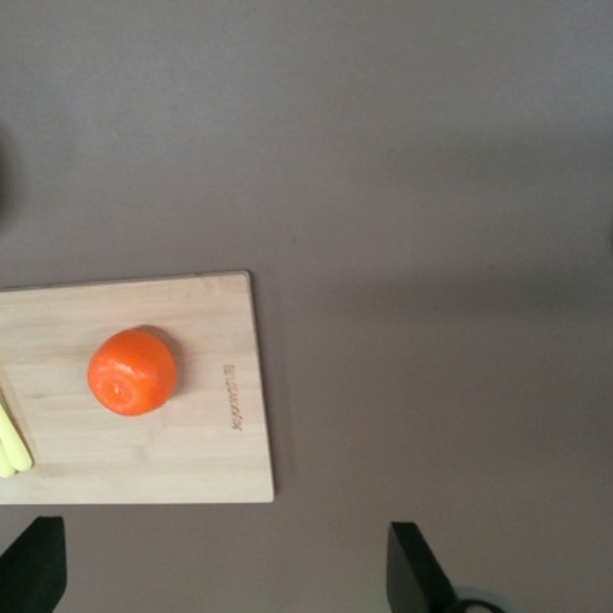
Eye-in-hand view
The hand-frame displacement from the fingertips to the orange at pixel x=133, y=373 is 9.6cm left, 1.3cm up and 29.0cm forward.
